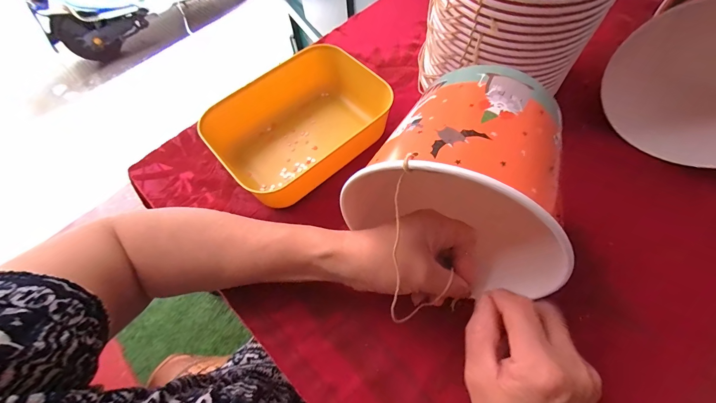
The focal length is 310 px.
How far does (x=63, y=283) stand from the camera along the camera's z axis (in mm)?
212

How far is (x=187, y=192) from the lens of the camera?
1.199ft

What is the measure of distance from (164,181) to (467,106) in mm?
349

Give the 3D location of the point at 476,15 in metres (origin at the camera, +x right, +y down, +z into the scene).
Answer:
(0.106, -0.165, 0.279)

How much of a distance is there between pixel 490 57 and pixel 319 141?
0.21m

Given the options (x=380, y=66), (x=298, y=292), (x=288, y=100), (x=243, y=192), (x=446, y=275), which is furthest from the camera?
(x=380, y=66)

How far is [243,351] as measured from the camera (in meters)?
0.52

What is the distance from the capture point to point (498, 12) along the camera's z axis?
0.27 m

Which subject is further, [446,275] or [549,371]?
[446,275]

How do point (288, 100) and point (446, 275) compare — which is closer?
point (446, 275)

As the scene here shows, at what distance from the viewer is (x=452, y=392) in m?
0.26

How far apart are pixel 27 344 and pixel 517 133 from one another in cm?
31.3

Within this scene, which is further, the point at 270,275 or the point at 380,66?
the point at 380,66

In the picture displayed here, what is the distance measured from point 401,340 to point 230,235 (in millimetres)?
178

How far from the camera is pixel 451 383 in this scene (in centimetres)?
26.5

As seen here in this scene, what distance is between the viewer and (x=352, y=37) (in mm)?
480

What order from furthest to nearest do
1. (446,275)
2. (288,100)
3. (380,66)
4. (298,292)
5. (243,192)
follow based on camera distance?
1. (380,66)
2. (288,100)
3. (243,192)
4. (298,292)
5. (446,275)

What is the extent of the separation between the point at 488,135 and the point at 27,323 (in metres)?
0.30

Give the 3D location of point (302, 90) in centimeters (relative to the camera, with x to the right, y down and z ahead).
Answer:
(-7.0, -14.1, 39.8)

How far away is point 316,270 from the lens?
0.826 feet

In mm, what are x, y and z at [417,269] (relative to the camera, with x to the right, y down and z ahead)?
(45, 51, 236)

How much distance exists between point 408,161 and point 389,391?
0.670ft

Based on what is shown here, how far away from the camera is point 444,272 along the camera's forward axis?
24.7 cm
